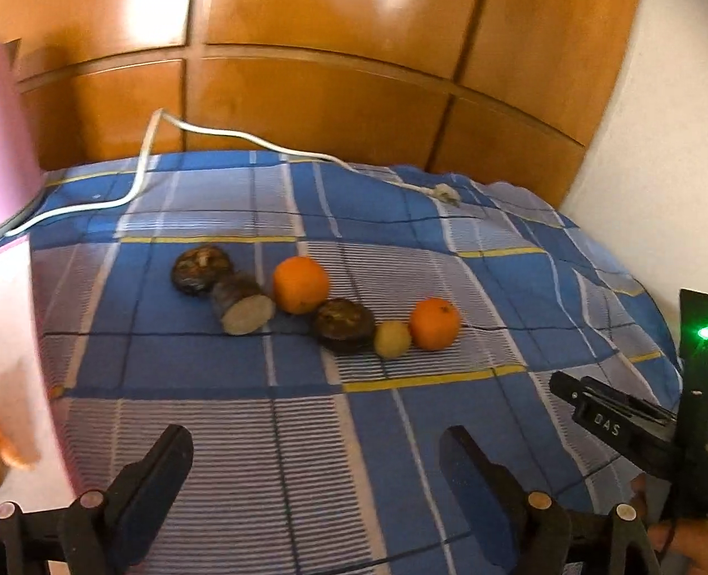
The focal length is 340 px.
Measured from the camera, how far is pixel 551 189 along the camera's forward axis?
0.65 meters

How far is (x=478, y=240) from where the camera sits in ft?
1.26

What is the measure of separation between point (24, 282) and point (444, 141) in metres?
0.59

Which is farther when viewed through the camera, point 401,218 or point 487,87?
point 487,87

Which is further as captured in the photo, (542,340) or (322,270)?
(542,340)

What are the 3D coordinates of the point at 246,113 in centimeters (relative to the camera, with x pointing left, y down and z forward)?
(14.2, -25.0, 41.9)

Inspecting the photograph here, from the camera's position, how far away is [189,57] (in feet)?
1.12

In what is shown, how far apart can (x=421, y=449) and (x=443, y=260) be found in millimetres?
212

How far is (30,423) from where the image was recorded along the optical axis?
118 mm

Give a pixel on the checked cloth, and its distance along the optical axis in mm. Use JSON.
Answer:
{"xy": [318, 445], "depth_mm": 173}

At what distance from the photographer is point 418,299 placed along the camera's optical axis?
0.966 ft

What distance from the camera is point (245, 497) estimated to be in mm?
140

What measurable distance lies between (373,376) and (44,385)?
0.664 feet

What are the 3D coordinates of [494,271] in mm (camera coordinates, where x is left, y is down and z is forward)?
(-161, -21, 369)

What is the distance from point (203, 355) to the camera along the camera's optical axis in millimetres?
198

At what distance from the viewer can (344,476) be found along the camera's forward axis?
16.2 cm

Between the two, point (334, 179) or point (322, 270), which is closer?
point (322, 270)

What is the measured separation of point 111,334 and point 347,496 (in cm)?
18.3
